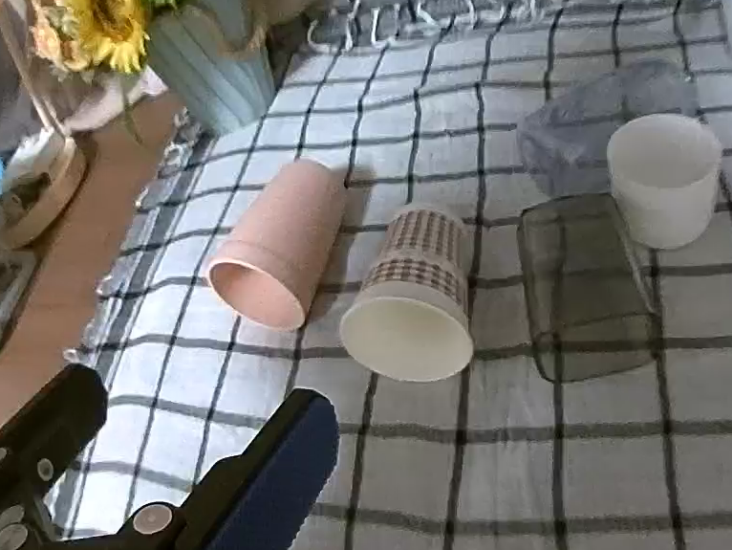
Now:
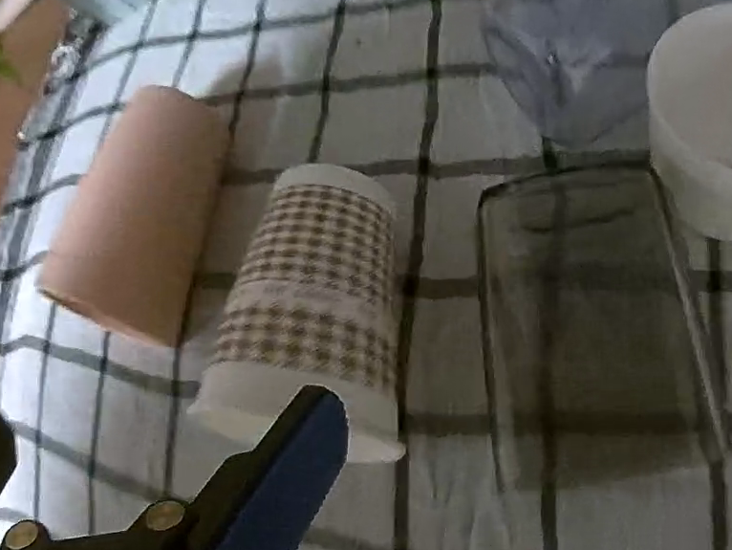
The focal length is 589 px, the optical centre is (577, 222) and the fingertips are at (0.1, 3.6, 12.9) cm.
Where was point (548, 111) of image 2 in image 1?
[556, 182]
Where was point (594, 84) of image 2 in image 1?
[583, 170]
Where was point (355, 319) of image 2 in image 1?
[451, 278]
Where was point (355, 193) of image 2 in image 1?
[447, 217]
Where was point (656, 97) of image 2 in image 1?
[614, 160]
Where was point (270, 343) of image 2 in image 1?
[403, 286]
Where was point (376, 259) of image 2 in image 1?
[459, 255]
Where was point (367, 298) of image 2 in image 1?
[456, 272]
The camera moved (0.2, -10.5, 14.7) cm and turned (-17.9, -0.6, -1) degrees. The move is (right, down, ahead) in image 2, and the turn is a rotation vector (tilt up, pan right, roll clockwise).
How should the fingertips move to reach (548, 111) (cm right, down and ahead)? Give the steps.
Match in image 1: (556, 182)
Lens distortion: small
With the camera's turn undone = (556, 182) rotated by (17.9, 0.6, 1) degrees = (563, -14)
Parallax in y = -14 - 111 = -125 px
Pixels from centre = -14 - 222 = -236 px
Depth = (focal length × move down - pixels from centre × move ahead) / parallax = (589 × (-10.5) - (-236) × 14.7) / (-125) = (-6184.5 - (-3469.2)) / (-125) = -2715.3 / (-125) = 21.7 cm
Right of the camera = (x - centre x) × depth / focal length = (548 - 577) × 21.7 / 589 = -1.1 cm
Down from the camera = (y - centre y) × depth / focal length = (111 - 222) × 21.7 / 589 = -4.1 cm
From the fingertips = (right, down, depth) - fingertips = (-1.1, -4.1, 21.7) - (0.1, 3.6, 12.9) = (-1.2, -7.7, 8.8) cm
Between the fingers? no
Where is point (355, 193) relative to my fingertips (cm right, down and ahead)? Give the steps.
Match in image 1: (447, 217)
Lens distortion: small
With the camera's turn undone = (447, 217) rotated by (17.9, 0.6, 1) degrees = (448, 24)
Parallax in y = 24 - 193 = -169 px
Pixels from centre = 24 - 222 = -198 px
Depth = (focal length × move down - pixels from centre × move ahead) / parallax = (589 × (-10.5) - (-198) × 14.7) / (-169) = (-6184.5 - (-2910.6)) / (-169) = -3273.9 / (-169) = 19.4 cm
Right of the camera ≈ -7.7 cm
Down from the camera ≈ -1.0 cm
From the fingertips = (right, down, depth) - fingertips = (-7.7, -1.0, 19.4) - (0.1, 3.6, 12.9) = (-7.8, -4.6, 6.5) cm
Between the fingers? no
